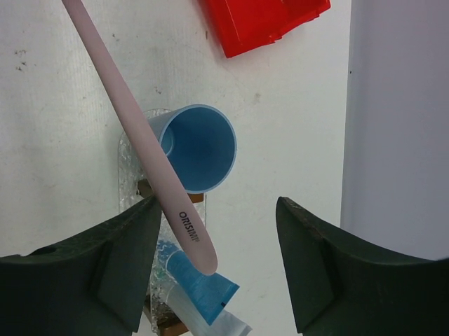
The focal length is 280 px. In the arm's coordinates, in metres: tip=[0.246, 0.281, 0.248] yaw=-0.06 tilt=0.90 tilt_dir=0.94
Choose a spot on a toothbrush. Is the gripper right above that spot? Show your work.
Toothbrush: at (183, 217)
Spot straight below the gripper: (111, 158)
Offset right in the image ≈ -0.025 m, ignoring height (the point only appears right of the landing spot because of the viewpoint)
Offset up in the image ≈ -0.001 m
Image right, in the arm's axes = (cos(yaw), sin(yaw)) = (cos(-0.06), sin(-0.06)) = (0.998, -0.060)
Image up, in the arm's axes = (-sin(yaw), cos(yaw)) = (0.060, 0.998)
Move = offset right × image right + offset up × image up = -0.025 × (0.998, -0.060) + (-0.001) × (0.060, 0.998) = (-0.025, 0.001) m
Target = tip + move = (0.246, 0.281) + (-0.025, 0.001) = (0.221, 0.282) m
Length of the move = √((-0.025)² + 0.001²) = 0.025 m
Lined up (within 0.02 m)? 0.025 ≥ 0.02, so no
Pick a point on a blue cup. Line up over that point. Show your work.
Blue cup: at (195, 134)
Spot straight below the gripper: (111, 158)
Offset right in the image ≈ 0.084 m
Offset up in the image ≈ 0.030 m
Image right, in the arm's axes = (cos(yaw), sin(yaw)) = (cos(-0.06), sin(-0.06)) = (0.998, -0.060)
Image up, in the arm's axes = (-sin(yaw), cos(yaw)) = (0.060, 0.998)
Move = offset right × image right + offset up × image up = 0.084 × (0.998, -0.060) + 0.030 × (0.060, 0.998) = (0.086, 0.025) m
Target = tip + move = (0.246, 0.281) + (0.086, 0.025) = (0.332, 0.306) m
Length of the move = √(0.086² + 0.025²) = 0.090 m
Lined up to begin with (within 0.02 m)? 0.090 ≥ 0.02, so no
